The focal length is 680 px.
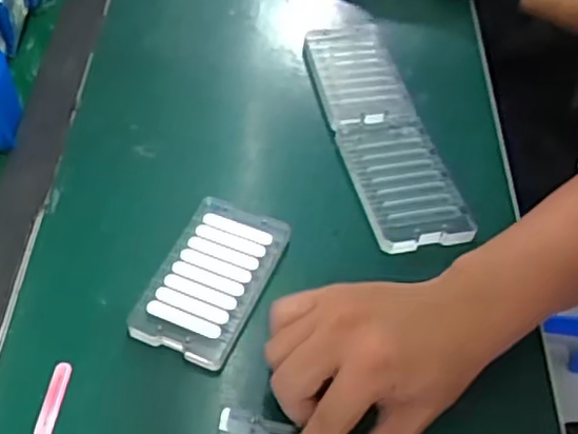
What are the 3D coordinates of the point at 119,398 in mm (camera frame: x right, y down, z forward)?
(-104, 112, 401)

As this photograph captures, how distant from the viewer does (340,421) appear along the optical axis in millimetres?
357

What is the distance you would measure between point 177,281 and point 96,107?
201 millimetres

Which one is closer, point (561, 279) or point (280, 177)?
point (561, 279)

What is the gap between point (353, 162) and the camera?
540mm

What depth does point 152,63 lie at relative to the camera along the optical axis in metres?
0.615

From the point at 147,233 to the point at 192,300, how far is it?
69 millimetres

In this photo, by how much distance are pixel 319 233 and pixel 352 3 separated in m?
0.303

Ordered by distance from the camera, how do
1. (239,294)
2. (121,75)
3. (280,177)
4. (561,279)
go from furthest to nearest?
(121,75), (280,177), (239,294), (561,279)

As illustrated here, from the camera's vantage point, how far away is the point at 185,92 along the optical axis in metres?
0.603

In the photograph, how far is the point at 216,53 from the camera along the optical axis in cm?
63.7

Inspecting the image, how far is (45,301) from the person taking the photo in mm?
440

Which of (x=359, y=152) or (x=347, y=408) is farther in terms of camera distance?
(x=359, y=152)

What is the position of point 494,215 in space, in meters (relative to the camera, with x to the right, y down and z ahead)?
(0.153, 0.001, 0.535)

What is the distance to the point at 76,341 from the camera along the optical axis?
422mm

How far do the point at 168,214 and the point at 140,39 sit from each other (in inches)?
8.37

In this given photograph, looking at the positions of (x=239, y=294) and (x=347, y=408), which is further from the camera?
(x=239, y=294)

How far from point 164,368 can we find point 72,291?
3.44 inches

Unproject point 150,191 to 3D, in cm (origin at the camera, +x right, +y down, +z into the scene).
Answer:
(-10.5, -1.9, 50.8)

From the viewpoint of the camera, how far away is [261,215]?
494mm

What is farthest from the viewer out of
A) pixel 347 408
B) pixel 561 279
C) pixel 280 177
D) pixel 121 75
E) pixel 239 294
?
pixel 121 75

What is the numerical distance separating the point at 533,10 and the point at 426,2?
97mm

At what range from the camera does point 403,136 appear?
1.837 feet
